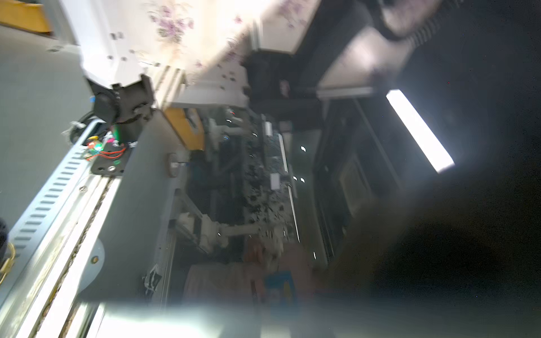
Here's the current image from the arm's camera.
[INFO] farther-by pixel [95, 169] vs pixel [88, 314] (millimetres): 101
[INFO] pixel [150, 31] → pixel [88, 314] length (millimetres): 637
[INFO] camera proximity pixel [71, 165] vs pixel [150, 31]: pixel [71, 165]
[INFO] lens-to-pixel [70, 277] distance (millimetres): 269
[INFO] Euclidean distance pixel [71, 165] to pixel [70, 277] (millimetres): 191
